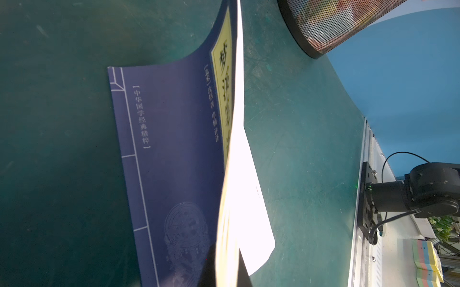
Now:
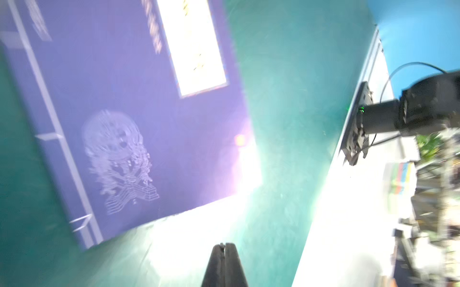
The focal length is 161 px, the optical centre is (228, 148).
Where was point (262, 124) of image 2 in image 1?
[288, 204]
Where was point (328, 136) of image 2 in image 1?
[344, 213]
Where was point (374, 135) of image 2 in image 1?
[385, 211]
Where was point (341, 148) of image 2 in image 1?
[358, 226]
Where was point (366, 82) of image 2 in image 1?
[367, 162]
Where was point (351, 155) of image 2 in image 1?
[369, 232]
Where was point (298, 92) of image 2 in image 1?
[313, 173]
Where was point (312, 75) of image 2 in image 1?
[323, 159]
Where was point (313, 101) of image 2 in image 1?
[326, 181]
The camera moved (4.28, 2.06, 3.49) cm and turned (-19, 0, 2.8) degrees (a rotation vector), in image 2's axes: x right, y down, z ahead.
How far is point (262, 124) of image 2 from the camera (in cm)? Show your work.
Same point in image 1: (288, 204)
Lens distortion: small
Corrected for the turn = (288, 204) rotated by (19, 0, -2.8) degrees = (286, 146)
Shift in x = 286 − 262 = 24 px
Pixels from centre = 286 − 228 = 58 px
Depth = (focal length × move right − pixels from centre × move ahead) ÷ shift = (161 × 4.28 − 58 × 3.49) ÷ 24 = (689.08 − 202.42) ÷ 24 = 486.66 ÷ 24 = 20.3 cm
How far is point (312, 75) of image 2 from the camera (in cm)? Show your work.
Same point in image 1: (323, 159)
Lens distortion: small, but non-square pixels can throw off triangulation
Estimated depth ≈ 26.3 cm
